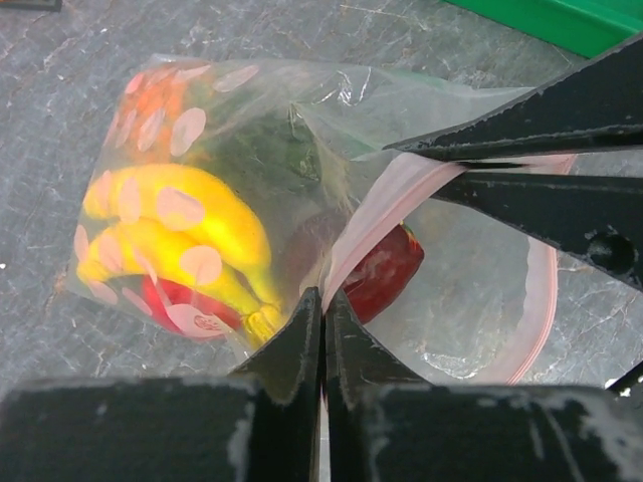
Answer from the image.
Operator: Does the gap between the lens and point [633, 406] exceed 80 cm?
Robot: No
